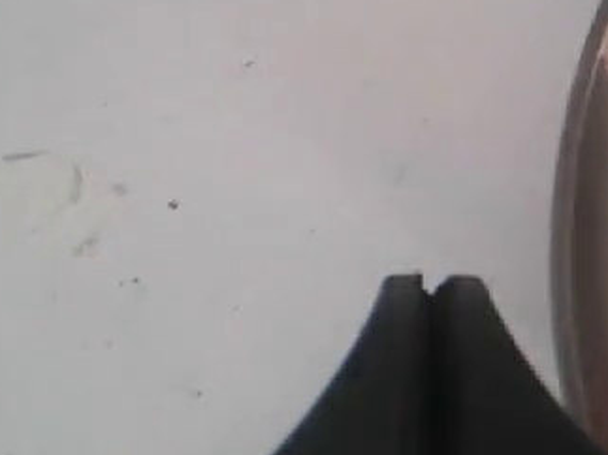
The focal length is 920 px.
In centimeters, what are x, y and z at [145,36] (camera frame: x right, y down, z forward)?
(-4.4, -5.4, 26.3)

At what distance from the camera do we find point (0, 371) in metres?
0.26

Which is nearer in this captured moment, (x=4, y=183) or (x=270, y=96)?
(x=270, y=96)

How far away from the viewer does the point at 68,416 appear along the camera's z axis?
0.24 meters

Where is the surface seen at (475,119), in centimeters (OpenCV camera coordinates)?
(3.9, -2.4, 20.6)

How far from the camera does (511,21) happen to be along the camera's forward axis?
0.677 feet

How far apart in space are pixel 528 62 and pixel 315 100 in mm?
55

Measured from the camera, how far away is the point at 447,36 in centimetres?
21.5

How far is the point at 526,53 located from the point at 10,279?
0.15 m

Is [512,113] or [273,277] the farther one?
[273,277]

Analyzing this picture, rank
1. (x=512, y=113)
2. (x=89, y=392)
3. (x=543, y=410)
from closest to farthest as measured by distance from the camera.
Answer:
(x=543, y=410) < (x=512, y=113) < (x=89, y=392)

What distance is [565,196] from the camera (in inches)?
6.91

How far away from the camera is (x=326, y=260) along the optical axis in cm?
21.8

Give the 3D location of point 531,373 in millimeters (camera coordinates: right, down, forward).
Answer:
(22, 14, 91)

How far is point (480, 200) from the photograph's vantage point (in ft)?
0.66

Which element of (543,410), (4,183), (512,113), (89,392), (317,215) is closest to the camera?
(543,410)

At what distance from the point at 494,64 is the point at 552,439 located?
139 millimetres

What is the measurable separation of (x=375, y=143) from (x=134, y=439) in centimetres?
8.8

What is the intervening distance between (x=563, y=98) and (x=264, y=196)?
7.7cm

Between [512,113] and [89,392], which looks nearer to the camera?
[512,113]

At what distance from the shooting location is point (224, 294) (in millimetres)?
230

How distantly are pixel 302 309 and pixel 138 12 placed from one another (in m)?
0.10

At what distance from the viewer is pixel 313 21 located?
236 mm
